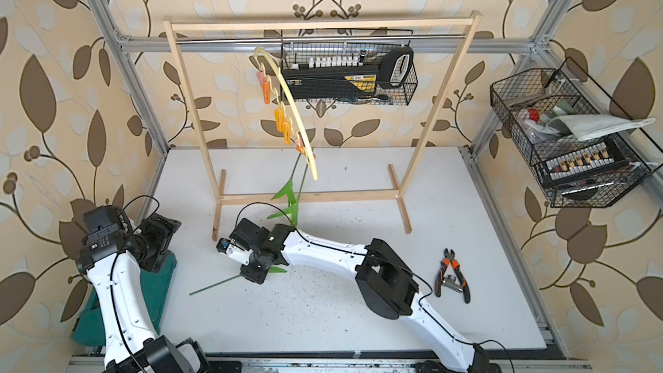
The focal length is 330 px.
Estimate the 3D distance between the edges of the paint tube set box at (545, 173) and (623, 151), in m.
0.13
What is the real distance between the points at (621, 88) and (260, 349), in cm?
101.3
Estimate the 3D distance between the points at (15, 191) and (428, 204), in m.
1.07
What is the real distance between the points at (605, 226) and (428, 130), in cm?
44.3
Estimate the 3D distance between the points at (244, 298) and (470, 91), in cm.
95.6
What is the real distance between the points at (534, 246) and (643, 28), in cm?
59.3
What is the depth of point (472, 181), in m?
1.14
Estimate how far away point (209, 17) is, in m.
0.89
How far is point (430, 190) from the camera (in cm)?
109.7
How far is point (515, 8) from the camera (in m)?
0.87
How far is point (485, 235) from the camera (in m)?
1.00
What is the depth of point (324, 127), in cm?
119.5
